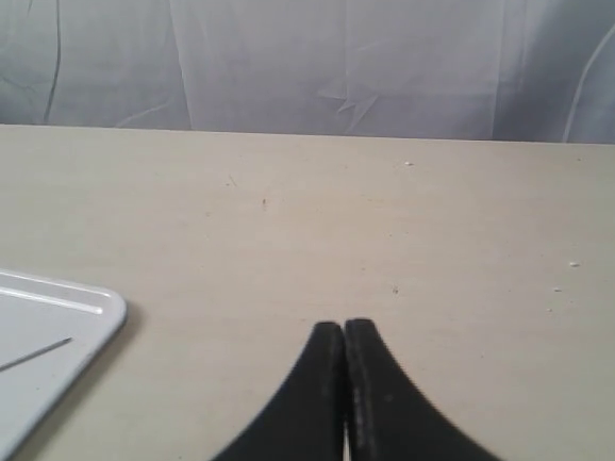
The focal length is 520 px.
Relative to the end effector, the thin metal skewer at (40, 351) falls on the left.
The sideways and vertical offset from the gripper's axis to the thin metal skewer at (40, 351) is 7.8 inches to the left and 5.3 inches down.
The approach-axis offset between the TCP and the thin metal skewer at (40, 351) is 8.0 inches.
